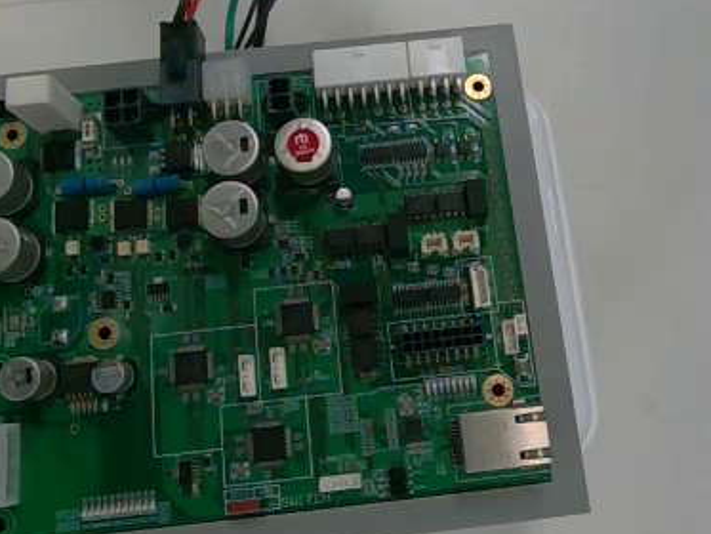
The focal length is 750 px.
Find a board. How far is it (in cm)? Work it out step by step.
Location: (401, 330)
Opposite edges: (215, 103), (261, 514)
Span in the image = sqrt((261 - 215)^2 + (514 - 103)^2) = 414 px
True span: about 12.9 cm
Depth = focal length * true span / span in the image = 750 * 12.9 / 414 = 23.4 cm
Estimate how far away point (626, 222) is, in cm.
38.5
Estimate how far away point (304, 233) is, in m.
0.242
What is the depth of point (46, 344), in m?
0.233
